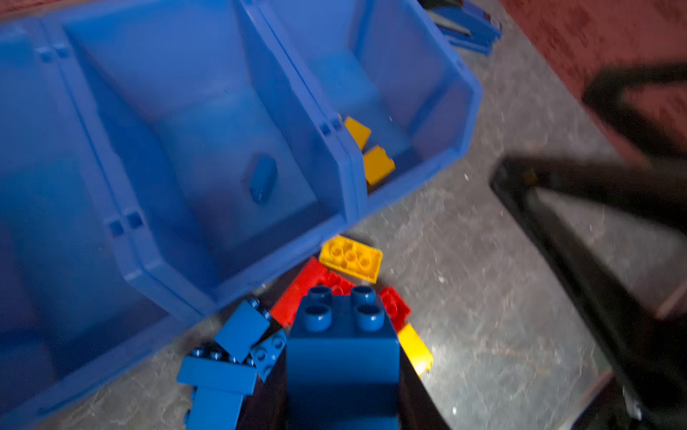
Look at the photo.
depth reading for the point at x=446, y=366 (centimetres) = 26.7
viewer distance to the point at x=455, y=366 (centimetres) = 26.8
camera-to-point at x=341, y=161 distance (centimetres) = 18.4
